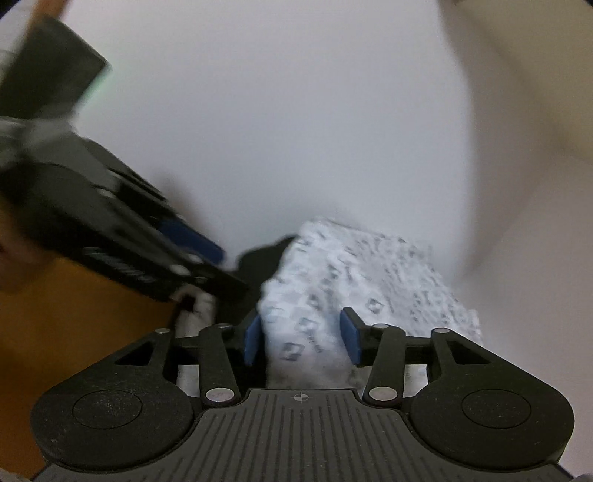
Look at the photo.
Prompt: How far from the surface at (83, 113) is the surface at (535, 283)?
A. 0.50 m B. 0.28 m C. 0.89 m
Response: A

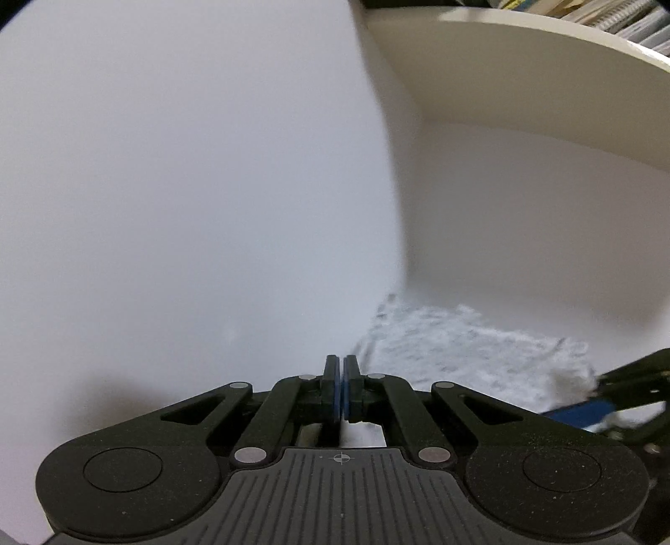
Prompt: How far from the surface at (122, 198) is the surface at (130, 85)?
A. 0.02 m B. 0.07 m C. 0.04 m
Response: C

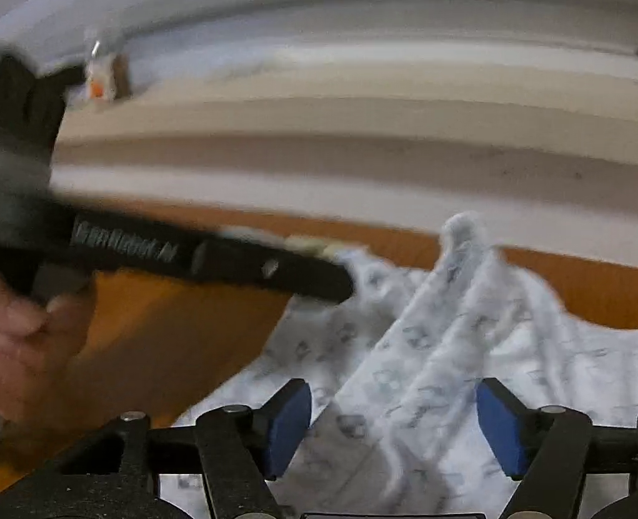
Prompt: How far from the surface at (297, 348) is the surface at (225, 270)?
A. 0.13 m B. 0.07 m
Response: B

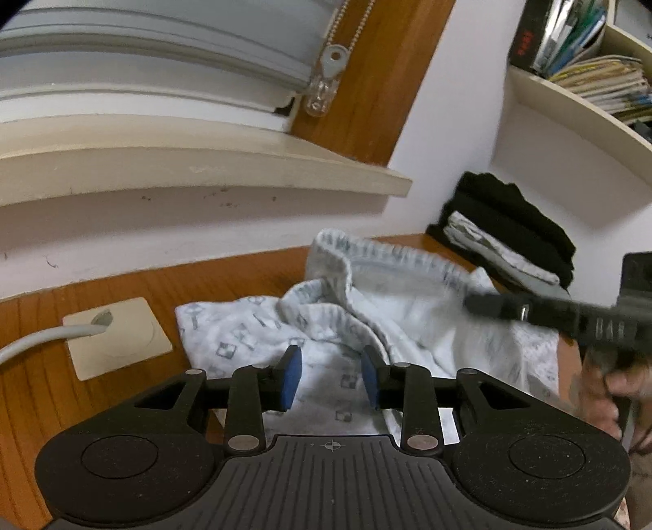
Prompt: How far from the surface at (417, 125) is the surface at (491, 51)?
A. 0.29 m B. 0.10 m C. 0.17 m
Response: A

